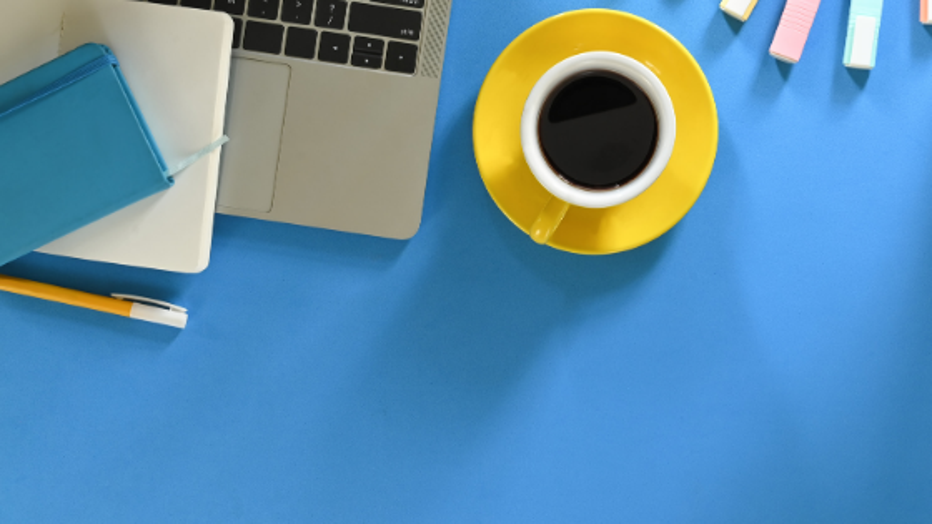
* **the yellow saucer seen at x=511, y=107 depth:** 43.9 cm
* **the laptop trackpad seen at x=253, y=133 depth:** 45.4 cm
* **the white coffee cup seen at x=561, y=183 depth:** 40.1 cm
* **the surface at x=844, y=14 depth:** 46.0 cm
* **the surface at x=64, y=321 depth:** 48.9 cm
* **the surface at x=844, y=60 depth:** 45.8 cm
